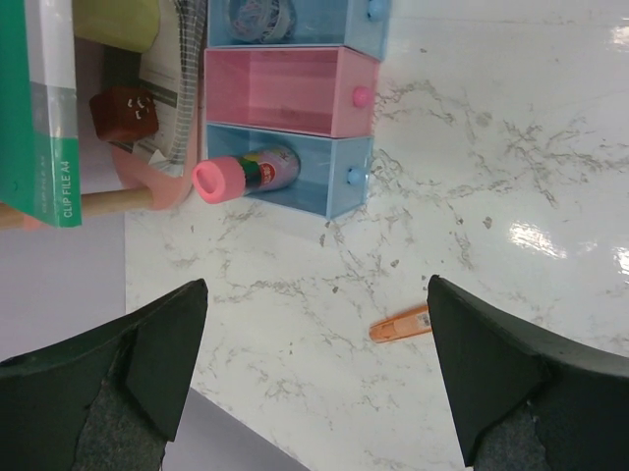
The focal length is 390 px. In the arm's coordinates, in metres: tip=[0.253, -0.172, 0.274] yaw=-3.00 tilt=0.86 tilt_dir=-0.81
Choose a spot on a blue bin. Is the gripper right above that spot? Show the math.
Blue bin: at (337, 188)
Spot straight below the gripper: (473, 206)
Error right in the picture ≈ -0.107 m
Error up in the picture ≈ 0.017 m
Picture right, in the arm's axes = (cos(yaw), sin(yaw)) = (cos(-3.00), sin(-3.00)) = (-0.990, -0.141)
Picture up, in the arm's axes = (-sin(yaw), cos(yaw)) = (0.141, -0.990)
Move = error right * picture right + error up * picture up = -0.107 * (-0.990, -0.141) + 0.017 * (0.141, -0.990) = (0.108, -0.002) m
New position = tip + move = (0.253, -0.172) + (0.108, -0.002) = (0.361, -0.174) m
Length of the move = sqrt(0.108^2 + (-0.002)^2) = 0.108 m
Lined up (within 0.02 m)? 0.108 >= 0.02, so no
